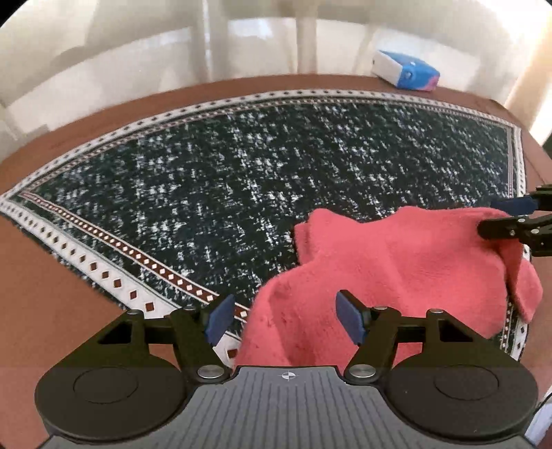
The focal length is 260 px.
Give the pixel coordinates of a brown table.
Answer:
(51, 327)

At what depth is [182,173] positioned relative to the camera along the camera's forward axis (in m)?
0.273

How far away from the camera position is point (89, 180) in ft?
0.853

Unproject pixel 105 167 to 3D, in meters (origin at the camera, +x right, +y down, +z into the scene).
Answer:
(-0.241, -0.089, 0.274)

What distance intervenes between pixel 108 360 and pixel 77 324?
0.656 feet

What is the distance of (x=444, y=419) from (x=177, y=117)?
41.1 centimetres

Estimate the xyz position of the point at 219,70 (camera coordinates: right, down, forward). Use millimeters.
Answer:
(-125, -306, 399)

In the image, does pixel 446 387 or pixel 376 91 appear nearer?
pixel 446 387

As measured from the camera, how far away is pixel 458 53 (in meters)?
0.437

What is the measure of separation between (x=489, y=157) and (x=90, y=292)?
24.56 inches

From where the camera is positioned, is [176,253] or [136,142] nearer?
[176,253]

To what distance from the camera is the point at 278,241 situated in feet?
0.780

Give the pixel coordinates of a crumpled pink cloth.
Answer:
(396,262)

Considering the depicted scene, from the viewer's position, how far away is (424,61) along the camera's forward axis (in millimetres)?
435

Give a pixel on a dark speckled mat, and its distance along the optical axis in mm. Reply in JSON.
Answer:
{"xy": [241, 190], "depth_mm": 266}

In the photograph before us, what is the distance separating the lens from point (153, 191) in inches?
10.16

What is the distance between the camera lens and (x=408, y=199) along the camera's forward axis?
274mm

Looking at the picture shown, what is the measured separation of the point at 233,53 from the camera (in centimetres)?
37.7

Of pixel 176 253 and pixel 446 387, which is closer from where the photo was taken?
pixel 446 387

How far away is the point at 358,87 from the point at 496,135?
0.350 meters
